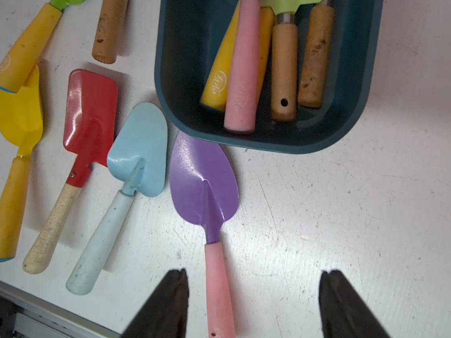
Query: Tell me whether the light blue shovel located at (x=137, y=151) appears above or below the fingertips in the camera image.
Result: In the camera image, the light blue shovel located at (x=137, y=151) is above the fingertips.
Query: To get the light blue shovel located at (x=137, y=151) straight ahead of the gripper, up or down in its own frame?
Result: To aim directly at the light blue shovel located at (x=137, y=151), the end effector must shift, in its own frame, down.
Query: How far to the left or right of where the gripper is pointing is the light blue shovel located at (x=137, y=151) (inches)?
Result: Roughly 5 in left for the light blue shovel located at (x=137, y=151).
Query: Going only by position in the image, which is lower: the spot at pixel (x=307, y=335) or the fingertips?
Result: In the image, the spot at pixel (x=307, y=335) appears lower than the fingertips.
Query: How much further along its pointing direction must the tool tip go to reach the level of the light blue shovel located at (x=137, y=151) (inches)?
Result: 7 in forward.
